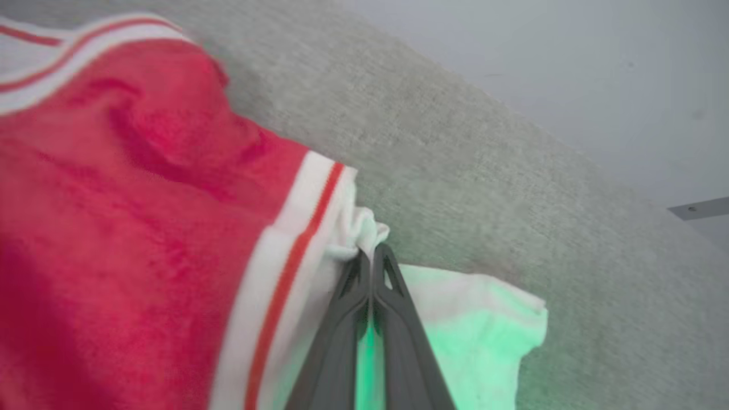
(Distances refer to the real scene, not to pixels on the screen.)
Q: Could you work out the distance between the spot at pixel (437,204) and the spot at pixel (321,25)?
A: Somewhere around 10.4 cm.
Q: Which is closest to the camera between the spot at pixel (321,25) and the spot at pixel (418,239)?
A: The spot at pixel (418,239) is closer.
Q: Depth of the spot at pixel (437,204) from the viewer?
A: It's roughly 12.4 cm from the lens.
Q: the depth at the spot at pixel (560,212)?
A: It's 13.5 cm away.
Q: quick q: the spot at pixel (574,193) under 30 cm from the cam? Yes or no?
A: Yes
Q: What's the depth of the spot at pixel (488,143) in this frame?
A: About 13.8 cm.
Q: Please estimate how far the spot at pixel (488,143) lies from the spot at pixel (560,212).
A: About 4.8 cm apart.
